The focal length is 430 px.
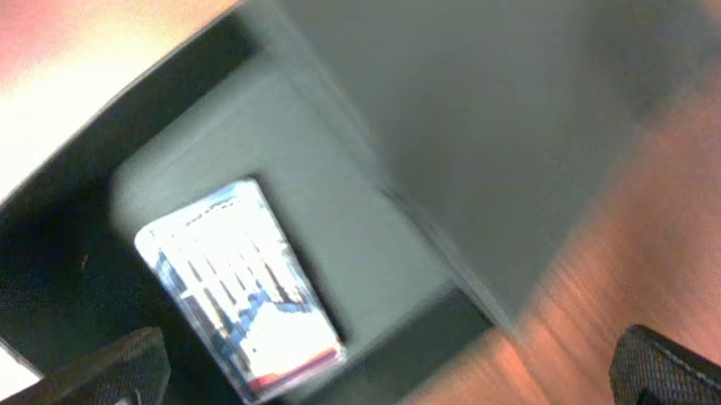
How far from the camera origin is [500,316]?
21.3cm

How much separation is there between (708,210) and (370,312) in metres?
0.26

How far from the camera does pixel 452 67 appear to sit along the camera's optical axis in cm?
22.2

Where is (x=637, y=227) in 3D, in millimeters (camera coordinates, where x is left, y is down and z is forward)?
(-199, 18, 301)

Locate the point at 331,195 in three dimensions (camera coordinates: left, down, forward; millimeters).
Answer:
(19, -4, 272)

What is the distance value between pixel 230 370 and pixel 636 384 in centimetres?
26.0

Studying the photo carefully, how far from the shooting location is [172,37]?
25.0cm

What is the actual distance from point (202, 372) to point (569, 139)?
27.6 centimetres

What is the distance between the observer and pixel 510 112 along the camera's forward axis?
9.36 inches

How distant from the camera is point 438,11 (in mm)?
222

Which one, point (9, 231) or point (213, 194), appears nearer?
point (9, 231)

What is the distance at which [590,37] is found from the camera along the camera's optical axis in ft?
0.90

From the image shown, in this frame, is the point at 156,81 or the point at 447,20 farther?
the point at 447,20

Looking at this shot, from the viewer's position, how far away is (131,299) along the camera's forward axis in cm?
26.8

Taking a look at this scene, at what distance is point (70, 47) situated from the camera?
0.24 meters

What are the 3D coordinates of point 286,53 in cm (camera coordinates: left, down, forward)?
(3.2, -6.4, 18.3)

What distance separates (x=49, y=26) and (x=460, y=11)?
0.758 feet

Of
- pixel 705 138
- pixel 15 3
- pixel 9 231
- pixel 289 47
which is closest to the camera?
pixel 289 47

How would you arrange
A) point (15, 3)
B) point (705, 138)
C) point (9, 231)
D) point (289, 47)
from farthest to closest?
1. point (705, 138)
2. point (15, 3)
3. point (9, 231)
4. point (289, 47)

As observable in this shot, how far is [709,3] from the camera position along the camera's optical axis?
27.9 cm

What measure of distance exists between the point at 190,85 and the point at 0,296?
0.14 metres

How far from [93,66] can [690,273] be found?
428 mm

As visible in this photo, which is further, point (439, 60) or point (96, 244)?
point (96, 244)
